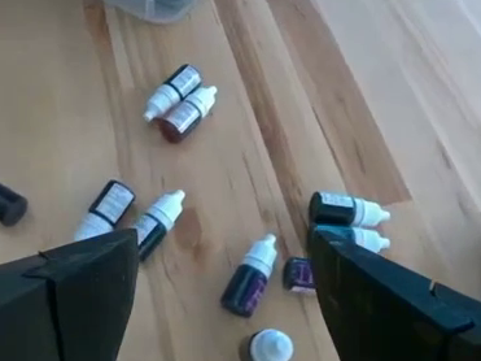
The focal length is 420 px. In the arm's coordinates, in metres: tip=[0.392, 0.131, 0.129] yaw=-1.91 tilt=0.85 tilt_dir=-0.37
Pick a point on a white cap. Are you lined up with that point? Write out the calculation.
White cap: pixel (270, 344)
Spot straight below the gripper: (200, 329)
Offset right in the image ≈ 0.030 m
Offset up in the image ≈ -0.012 m
Image right, in the arm's axes = (cos(yaw), sin(yaw)) = (cos(-1.91), sin(-1.91)) = (-0.333, -0.943)
Image up, in the arm's axes = (-sin(yaw), cos(yaw)) = (0.943, -0.333)
Move = offset right × image right + offset up × image up = 0.030 × (-0.333, -0.943) + (-0.012) × (0.943, -0.333) = (-0.021, -0.024) m
Target = tip + move = (0.392, 0.131) + (-0.021, -0.024) = (0.371, 0.107) m
Length of the move = √((-0.021)² + (-0.024)²) = 0.032 m
Lined up (within 0.02 m)? 0.032 ≥ 0.02, so no
